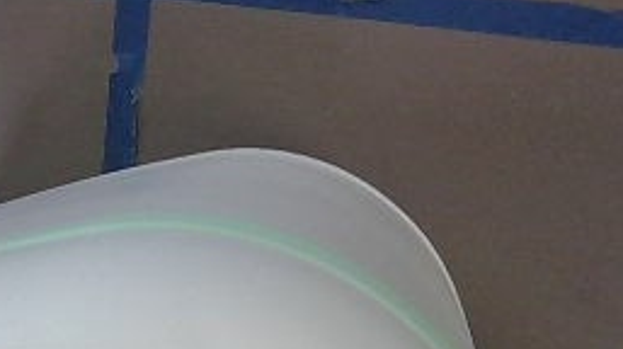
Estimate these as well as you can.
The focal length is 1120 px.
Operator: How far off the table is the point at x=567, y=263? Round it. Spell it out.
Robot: zero centimetres
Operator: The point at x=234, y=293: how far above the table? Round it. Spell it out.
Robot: sixteen centimetres
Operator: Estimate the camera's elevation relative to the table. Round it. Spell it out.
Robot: thirty-two centimetres
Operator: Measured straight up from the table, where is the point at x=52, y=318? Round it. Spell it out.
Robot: seventeen centimetres
